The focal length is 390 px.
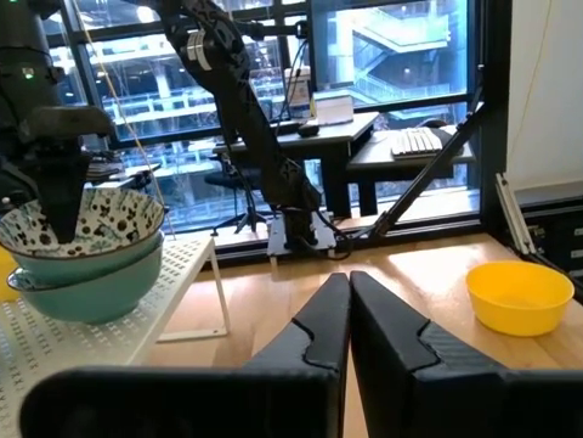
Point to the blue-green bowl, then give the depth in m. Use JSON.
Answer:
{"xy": [91, 282], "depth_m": 0.288}

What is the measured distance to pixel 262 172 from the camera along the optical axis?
615 millimetres

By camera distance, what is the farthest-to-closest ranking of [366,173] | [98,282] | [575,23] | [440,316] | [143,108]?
[143,108] → [575,23] → [366,173] → [440,316] → [98,282]

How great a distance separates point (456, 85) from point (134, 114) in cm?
262.3

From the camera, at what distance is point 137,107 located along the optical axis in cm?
315.5

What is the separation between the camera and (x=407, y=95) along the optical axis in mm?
3216

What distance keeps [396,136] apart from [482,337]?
1.038 metres

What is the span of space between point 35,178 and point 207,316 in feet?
1.099

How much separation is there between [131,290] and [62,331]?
0.264 feet

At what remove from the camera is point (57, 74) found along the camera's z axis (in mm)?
347

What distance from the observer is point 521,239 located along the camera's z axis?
0.638m

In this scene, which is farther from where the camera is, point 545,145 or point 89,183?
point 545,145

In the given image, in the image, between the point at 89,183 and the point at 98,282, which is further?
the point at 89,183

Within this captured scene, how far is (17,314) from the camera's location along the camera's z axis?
1.250 feet

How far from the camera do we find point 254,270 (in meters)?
0.724

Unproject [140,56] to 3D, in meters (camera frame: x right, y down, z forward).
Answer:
(-1.144, -1.231, 3.050)

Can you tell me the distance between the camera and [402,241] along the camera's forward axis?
733 millimetres

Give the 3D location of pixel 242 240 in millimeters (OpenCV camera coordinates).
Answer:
(-102, 45, 832)
